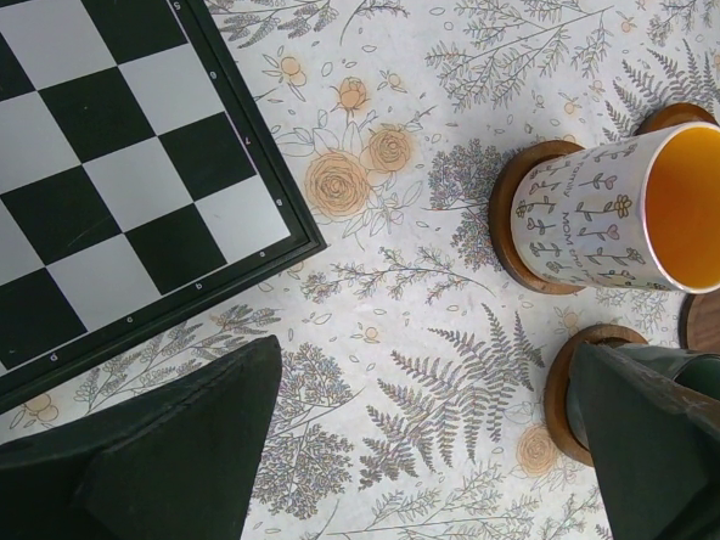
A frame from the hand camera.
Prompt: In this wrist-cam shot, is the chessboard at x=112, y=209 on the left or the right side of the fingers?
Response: left

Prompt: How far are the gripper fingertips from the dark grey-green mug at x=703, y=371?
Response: 248 millimeters

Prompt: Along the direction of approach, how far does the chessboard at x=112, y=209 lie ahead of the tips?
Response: 107 millimeters

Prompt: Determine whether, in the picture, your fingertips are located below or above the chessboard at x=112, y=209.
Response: below

